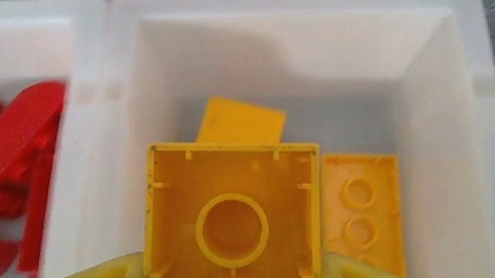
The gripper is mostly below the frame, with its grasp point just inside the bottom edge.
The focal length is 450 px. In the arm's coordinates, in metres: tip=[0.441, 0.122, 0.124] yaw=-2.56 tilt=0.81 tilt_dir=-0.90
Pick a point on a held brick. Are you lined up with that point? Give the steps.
Held brick: pixel (233, 272)
Going straight down, the gripper lands at: (239, 276)
Gap right in the image ≈ 0.001 m
Gap up in the image ≈ 0.001 m
Image right, in the arm's axes = (cos(yaw), sin(yaw)) = (cos(-2.56), sin(-2.56)) = (-0.836, -0.549)
Image up, in the arm's axes = (-sin(yaw), cos(yaw)) = (0.549, -0.836)
Move = gap right · image right + gap up · image up = 0.001 · (-0.836, -0.549) + 0.001 · (0.549, -0.836) = (0.000, -0.001) m
Target = tip + move = (0.441, 0.122) + (0.000, -0.001) = (0.441, 0.121) m
Distance to move = √(0.000² + (-0.001)²) = 0.001 m
Lined up (within 0.02 m)? 0.001 < 0.02, so yes
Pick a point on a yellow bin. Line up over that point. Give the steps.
Yellow bin: pixel (457, 82)
Going straight down, the gripper lands at: (239, 276)
Gap right in the image ≈ 0.064 m
Gap up in the image ≈ 0.055 m
Image right, in the arm's axes = (cos(yaw), sin(yaw)) = (cos(-2.56), sin(-2.56)) = (-0.836, -0.549)
Image up, in the arm's axes = (-sin(yaw), cos(yaw)) = (0.549, -0.836)
Move = gap right · image right + gap up · image up = 0.064 · (-0.836, -0.549) + 0.055 · (0.549, -0.836) = (-0.023, -0.081) m
Target = tip + move = (0.441, 0.122) + (-0.023, -0.081) = (0.418, 0.041) m
Distance to move = √((-0.023)² + (-0.081)²) = 0.084 m
Lined up to begin with (within 0.02 m)? 0.084 ≥ 0.02, so no
